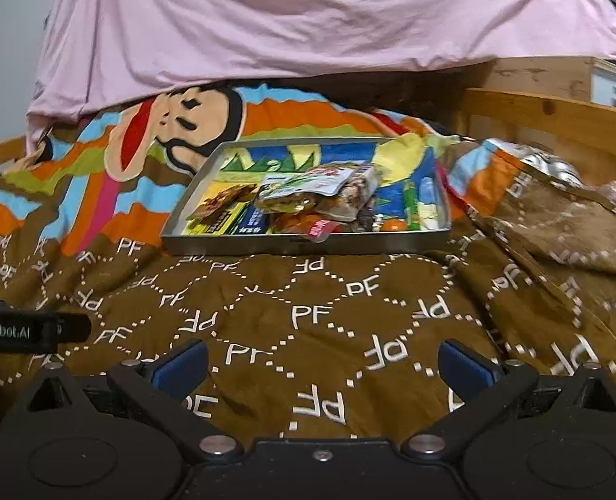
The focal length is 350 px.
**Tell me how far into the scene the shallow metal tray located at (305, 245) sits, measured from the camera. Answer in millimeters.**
402 millimeters

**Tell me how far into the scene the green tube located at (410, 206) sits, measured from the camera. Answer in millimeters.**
432 millimeters

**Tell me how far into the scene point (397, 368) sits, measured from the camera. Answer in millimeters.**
219 millimeters

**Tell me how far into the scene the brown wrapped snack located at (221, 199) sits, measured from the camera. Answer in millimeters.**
485 millimeters

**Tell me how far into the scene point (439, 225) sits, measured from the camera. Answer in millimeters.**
414 millimeters

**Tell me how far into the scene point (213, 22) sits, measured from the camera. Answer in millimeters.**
704 millimeters

